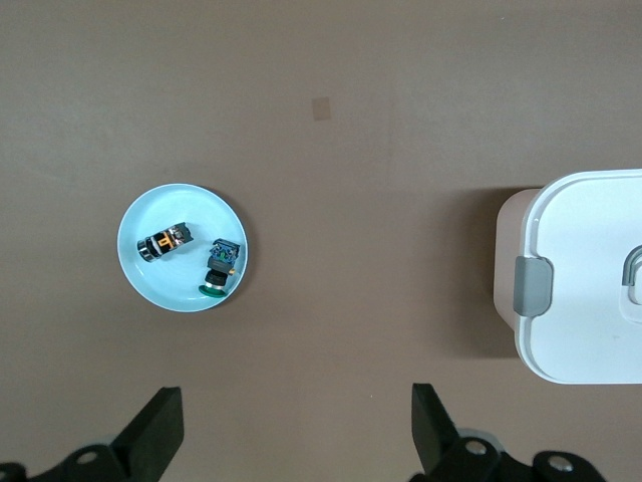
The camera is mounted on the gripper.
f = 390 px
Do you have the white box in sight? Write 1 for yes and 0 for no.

1

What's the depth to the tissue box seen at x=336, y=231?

I don't see the tissue box anywhere in the frame.

